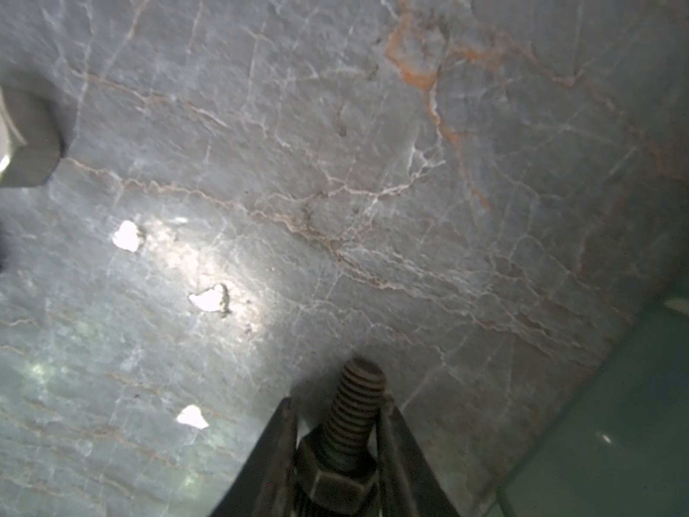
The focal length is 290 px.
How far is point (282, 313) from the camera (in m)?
0.090
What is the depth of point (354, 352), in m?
0.092
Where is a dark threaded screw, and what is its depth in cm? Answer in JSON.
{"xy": [355, 412], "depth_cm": 8.4}
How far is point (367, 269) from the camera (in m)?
0.086
